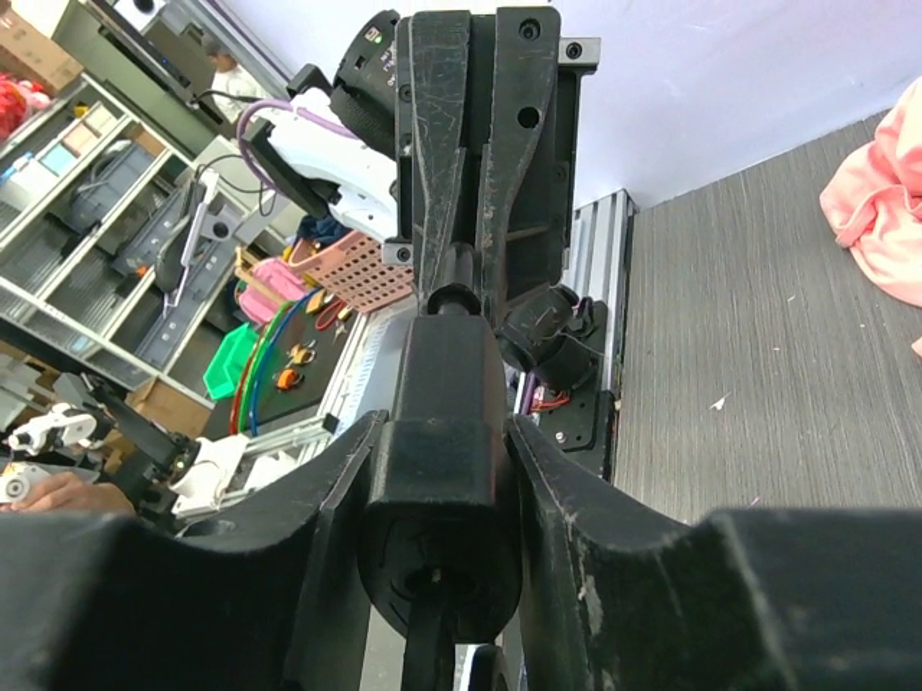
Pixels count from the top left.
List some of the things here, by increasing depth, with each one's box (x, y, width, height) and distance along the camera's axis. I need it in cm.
pink cloth: [820, 79, 102, 228]; 48.7 cm
green plastic bin: [203, 325, 56, 75]; 142.0 cm
cardboard box: [104, 380, 106, 78]; 338.2 cm
metal shelving rack: [0, 76, 233, 329]; 348.8 cm
pink cloth: [238, 258, 69, 67]; 348.9 cm
gray storage bin: [65, 143, 89, 90]; 351.4 cm
gray storage bin: [135, 242, 101, 127]; 368.6 cm
gray storage bin: [111, 189, 73, 86]; 370.1 cm
cardboard box: [131, 125, 35, 32]; 388.6 cm

